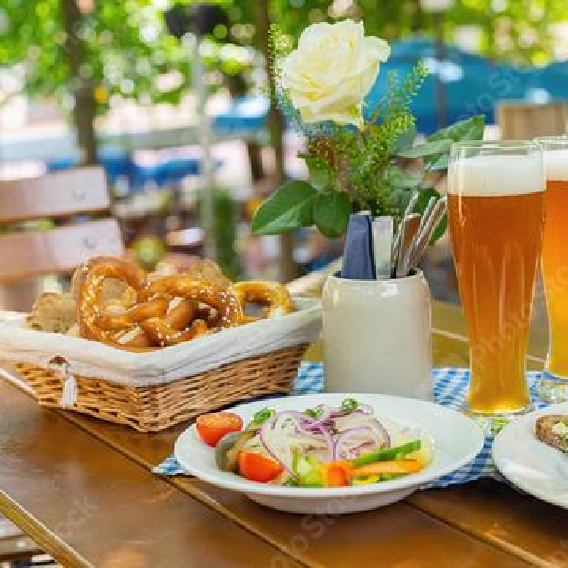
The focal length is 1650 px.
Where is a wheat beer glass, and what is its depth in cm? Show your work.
Pixel: (496, 262)
Endpoints: (496, 142), (499, 414)
Size in the image = √((499 - 496)² + (414 - 142)²) = 272 px
Actual size ≈ 22.5 cm
Depth = focal length × actual size / size in the image = 1650 × 22.5 / 272 = 136.5 cm
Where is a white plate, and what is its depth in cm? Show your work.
Pixel: (346, 499)
Endpoints: (188, 470), (482, 439)
Size in the image = √((482 - 188)² + (470 - 439)²) = 296 px
Actual size ≈ 22.3 cm
Depth = focal length × actual size / size in the image = 1650 × 22.3 / 296 = 124.3 cm
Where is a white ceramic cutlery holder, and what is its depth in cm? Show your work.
Pixel: (377, 336)
Endpoints: (360, 281), (398, 395)
Size in the image = √((398 - 360)² + (395 - 281)²) = 120 px
Actual size ≈ 10.3 cm
Depth = focal length × actual size / size in the image = 1650 × 10.3 / 120 = 141.6 cm
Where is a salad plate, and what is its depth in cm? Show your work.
Pixel: (355, 447)
Endpoints: (179, 459), (482, 440)
Size in the image = √((482 - 179)² + (459 - 440)²) = 304 px
Actual size ≈ 22.9 cm
Depth = focal length × actual size / size in the image = 1650 × 22.9 / 304 = 124.3 cm
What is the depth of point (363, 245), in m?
1.416
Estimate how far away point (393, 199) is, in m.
1.463
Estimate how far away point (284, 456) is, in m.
1.219
